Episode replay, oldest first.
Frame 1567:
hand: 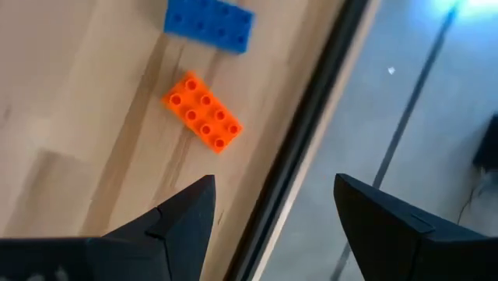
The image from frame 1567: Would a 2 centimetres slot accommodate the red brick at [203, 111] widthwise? no
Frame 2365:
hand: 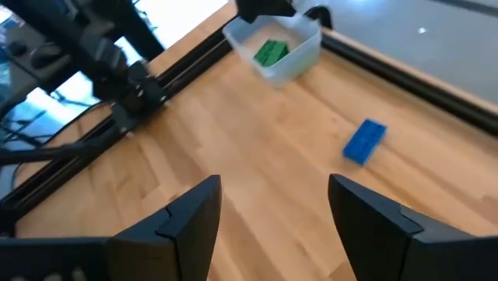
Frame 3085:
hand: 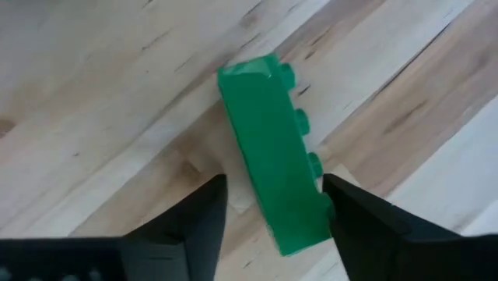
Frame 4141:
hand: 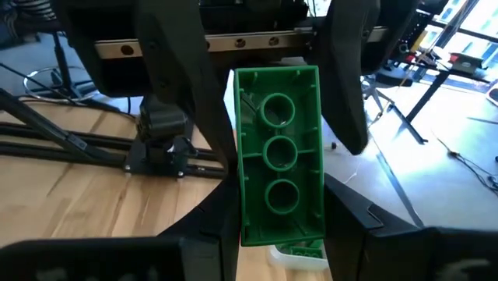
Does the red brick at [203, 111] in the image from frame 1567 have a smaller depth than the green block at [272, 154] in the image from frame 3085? no
